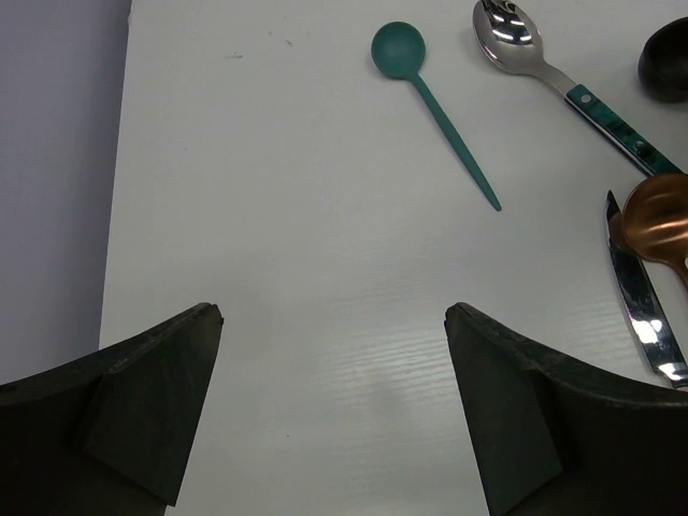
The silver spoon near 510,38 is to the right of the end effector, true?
yes
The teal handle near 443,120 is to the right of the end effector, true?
yes
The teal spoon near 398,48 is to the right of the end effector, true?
yes
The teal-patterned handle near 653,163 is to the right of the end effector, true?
yes
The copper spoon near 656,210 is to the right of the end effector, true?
yes
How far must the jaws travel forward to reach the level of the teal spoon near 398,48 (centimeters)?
25.4 centimeters
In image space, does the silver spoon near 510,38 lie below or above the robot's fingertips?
above
